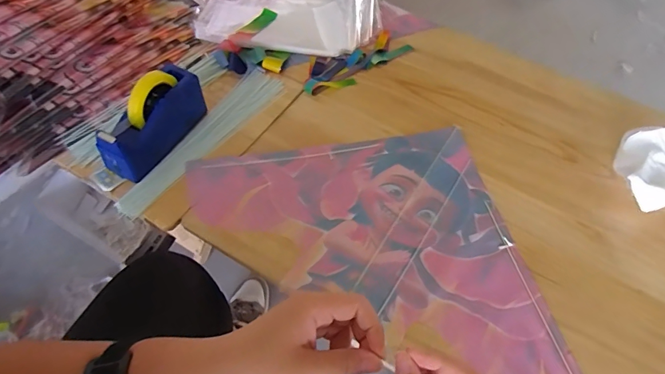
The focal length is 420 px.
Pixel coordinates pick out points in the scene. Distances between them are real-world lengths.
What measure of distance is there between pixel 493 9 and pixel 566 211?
1508 mm

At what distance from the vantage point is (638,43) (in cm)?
175.2

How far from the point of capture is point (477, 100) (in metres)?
0.88

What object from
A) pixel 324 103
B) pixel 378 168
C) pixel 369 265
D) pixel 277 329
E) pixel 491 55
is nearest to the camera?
pixel 277 329

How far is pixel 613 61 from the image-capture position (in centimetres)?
172.0

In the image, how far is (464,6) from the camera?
6.313 feet

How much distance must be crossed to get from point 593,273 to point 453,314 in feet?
0.82

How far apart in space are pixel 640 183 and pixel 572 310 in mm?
254

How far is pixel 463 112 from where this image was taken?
0.87m

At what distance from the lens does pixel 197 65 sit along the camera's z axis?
0.88 meters

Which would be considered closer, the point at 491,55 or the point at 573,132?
the point at 573,132

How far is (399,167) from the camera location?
0.77 meters

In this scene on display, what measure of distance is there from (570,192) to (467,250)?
24.4cm

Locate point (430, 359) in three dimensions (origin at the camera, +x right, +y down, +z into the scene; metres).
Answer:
(0.072, 0.126, 0.307)

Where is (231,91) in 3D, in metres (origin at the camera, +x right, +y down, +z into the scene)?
(-0.205, -0.194, 0.854)

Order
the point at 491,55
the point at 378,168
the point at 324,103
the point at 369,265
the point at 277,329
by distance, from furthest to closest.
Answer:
the point at 491,55 → the point at 324,103 → the point at 378,168 → the point at 369,265 → the point at 277,329

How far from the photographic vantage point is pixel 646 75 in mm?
1658

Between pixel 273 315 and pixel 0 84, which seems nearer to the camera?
pixel 273 315

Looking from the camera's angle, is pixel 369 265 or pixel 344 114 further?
pixel 344 114

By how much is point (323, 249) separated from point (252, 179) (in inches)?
7.21

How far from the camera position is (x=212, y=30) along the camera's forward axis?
925 millimetres

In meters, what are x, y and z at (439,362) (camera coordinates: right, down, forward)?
(0.078, 0.127, 0.305)

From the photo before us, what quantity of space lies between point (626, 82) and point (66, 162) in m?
1.91
